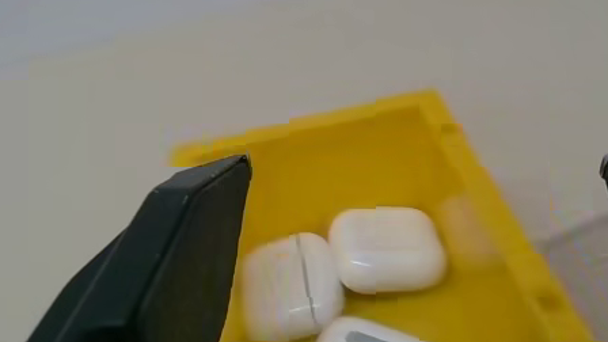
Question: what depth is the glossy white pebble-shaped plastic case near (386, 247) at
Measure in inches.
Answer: The camera is 8.8 inches from the glossy white pebble-shaped plastic case near (386, 247).

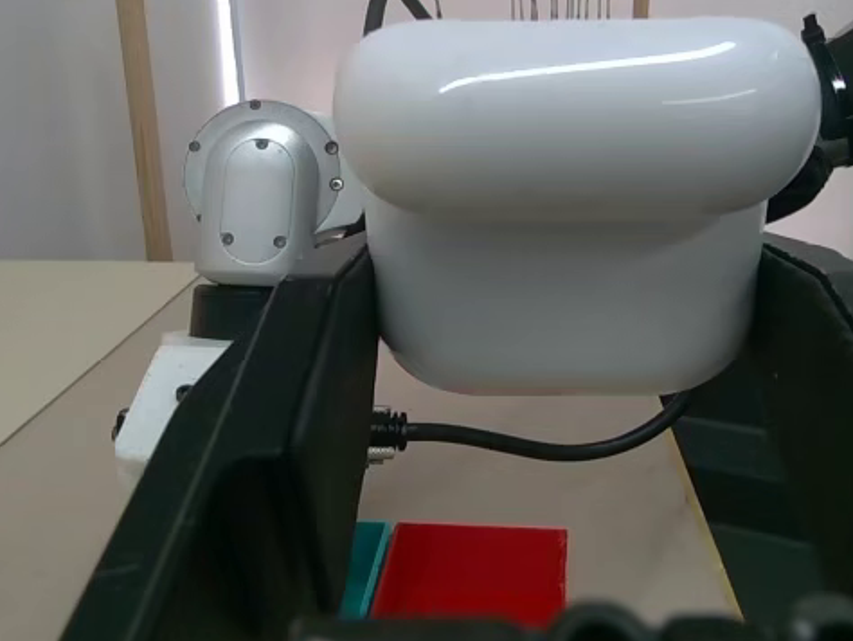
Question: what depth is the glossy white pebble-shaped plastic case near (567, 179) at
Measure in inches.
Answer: The camera is 2.9 inches from the glossy white pebble-shaped plastic case near (567, 179).

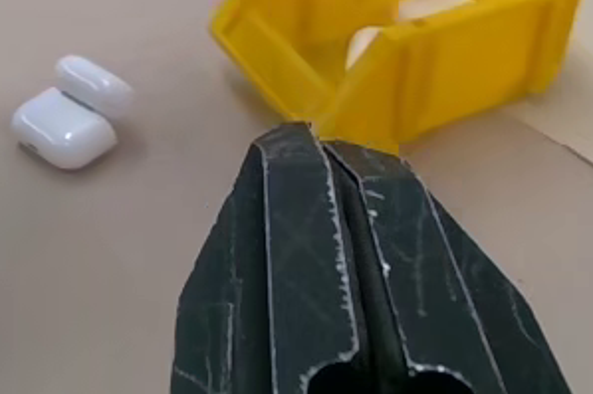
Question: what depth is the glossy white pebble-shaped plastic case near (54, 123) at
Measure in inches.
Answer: The camera is 14.8 inches from the glossy white pebble-shaped plastic case near (54, 123).

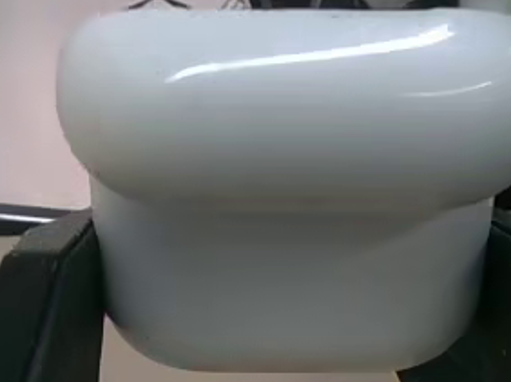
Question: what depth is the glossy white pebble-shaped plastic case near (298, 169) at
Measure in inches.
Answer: The camera is 2.9 inches from the glossy white pebble-shaped plastic case near (298, 169).

